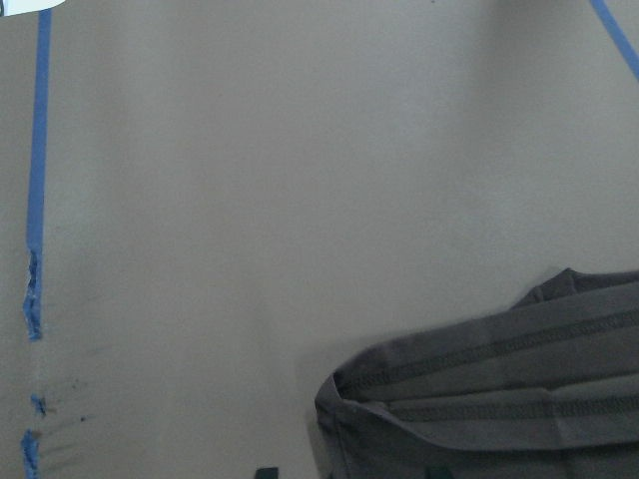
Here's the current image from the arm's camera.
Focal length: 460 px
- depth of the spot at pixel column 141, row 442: 23 cm
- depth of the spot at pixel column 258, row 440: 23 cm
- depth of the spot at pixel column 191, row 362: 24 cm
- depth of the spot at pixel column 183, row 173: 29 cm
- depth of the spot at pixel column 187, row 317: 25 cm
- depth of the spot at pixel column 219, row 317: 25 cm
